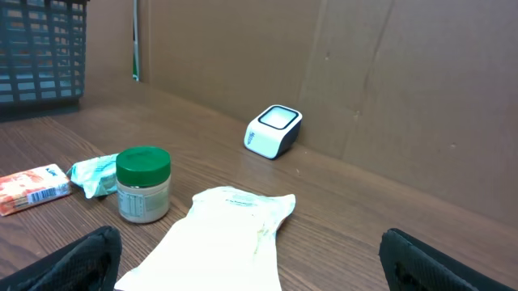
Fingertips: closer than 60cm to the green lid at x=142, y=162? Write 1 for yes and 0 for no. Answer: 1
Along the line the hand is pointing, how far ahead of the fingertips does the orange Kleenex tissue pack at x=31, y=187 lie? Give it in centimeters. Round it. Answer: About 21cm
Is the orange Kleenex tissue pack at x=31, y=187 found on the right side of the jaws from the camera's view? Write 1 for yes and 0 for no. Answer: 0
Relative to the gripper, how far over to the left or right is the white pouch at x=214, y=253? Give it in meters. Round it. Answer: Left by 0.05m
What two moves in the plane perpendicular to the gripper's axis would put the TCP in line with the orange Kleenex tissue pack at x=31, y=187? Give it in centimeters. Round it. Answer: Left by 29cm; down by 12cm
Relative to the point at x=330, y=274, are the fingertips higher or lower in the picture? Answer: Higher
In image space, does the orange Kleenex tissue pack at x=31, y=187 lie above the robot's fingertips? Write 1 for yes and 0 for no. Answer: 1
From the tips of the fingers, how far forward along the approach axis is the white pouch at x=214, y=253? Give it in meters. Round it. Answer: About 0.14m
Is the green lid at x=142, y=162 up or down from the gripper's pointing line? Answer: Down
